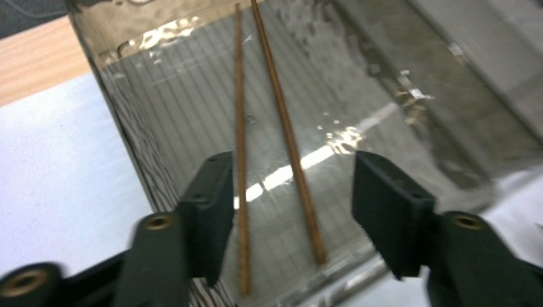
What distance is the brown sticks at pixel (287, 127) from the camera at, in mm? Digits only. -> 228
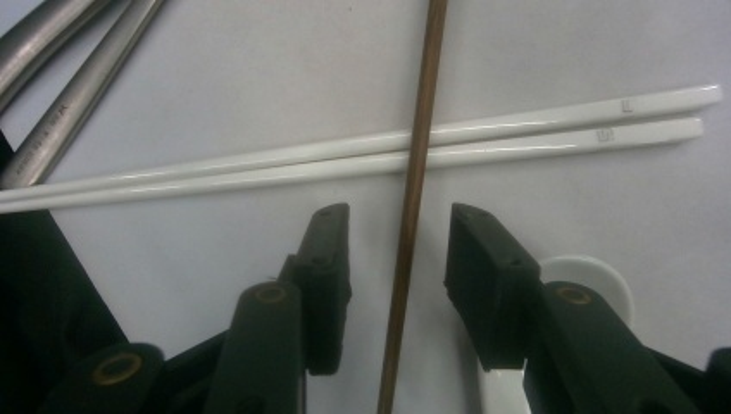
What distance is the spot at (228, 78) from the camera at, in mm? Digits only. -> 134
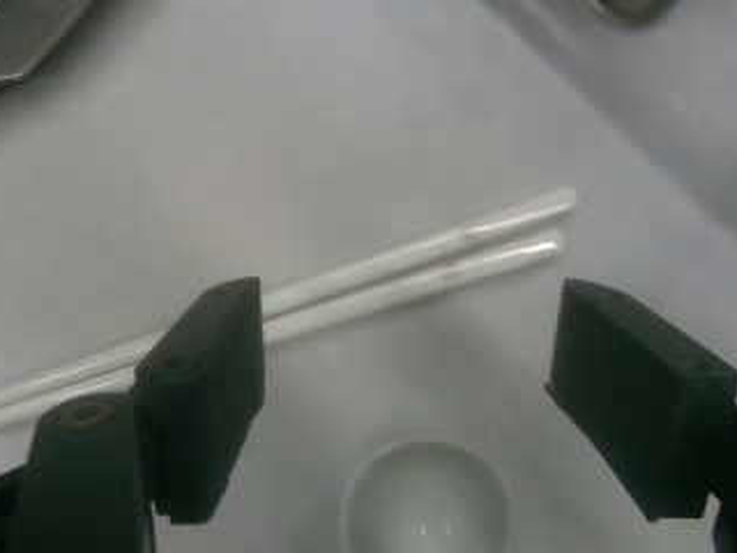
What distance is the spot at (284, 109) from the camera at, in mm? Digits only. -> 151
